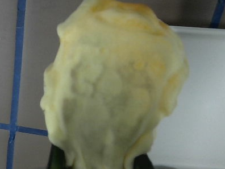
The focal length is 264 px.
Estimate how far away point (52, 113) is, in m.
0.14
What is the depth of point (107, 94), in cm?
12.8
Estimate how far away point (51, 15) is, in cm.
33.1
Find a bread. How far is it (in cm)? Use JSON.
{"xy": [114, 94], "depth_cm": 12.7}
